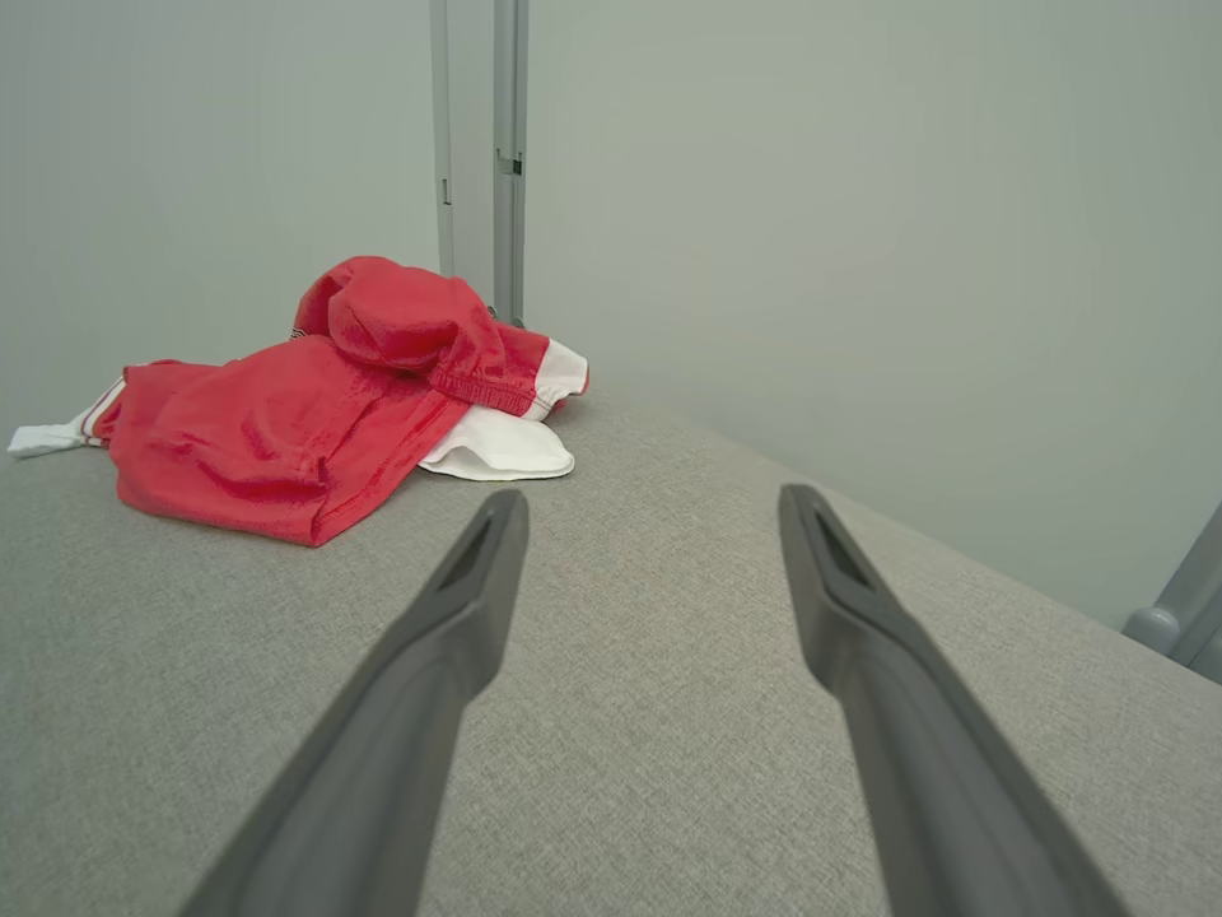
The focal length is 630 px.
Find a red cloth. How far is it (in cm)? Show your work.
Pixel: (265, 443)
Edges: (127, 503), (495, 323)
Span in the image = √((495 - 127)² + (503 - 323)²) = 410 px
Real span ≈ 23.7 cm
Distance from the camera = focal length × real span / span in the image = 630 × 23.7 / 410 = 36.4 cm
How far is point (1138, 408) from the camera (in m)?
0.544
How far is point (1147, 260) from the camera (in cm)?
51.3
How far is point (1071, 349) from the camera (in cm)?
56.8
